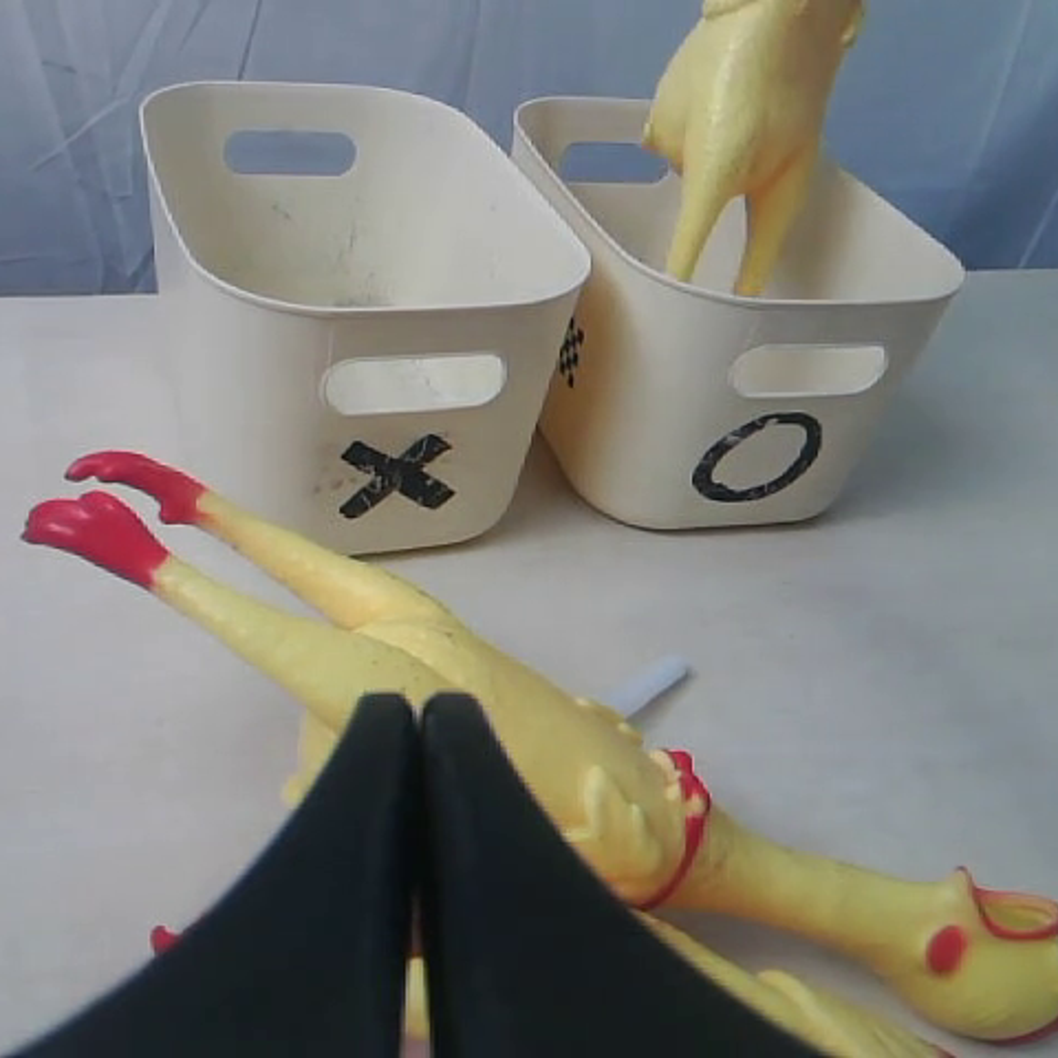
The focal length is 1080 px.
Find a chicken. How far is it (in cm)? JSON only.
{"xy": [737, 111], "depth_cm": 50.0}
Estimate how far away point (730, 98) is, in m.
0.499
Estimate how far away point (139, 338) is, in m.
0.649
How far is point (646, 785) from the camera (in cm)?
32.3
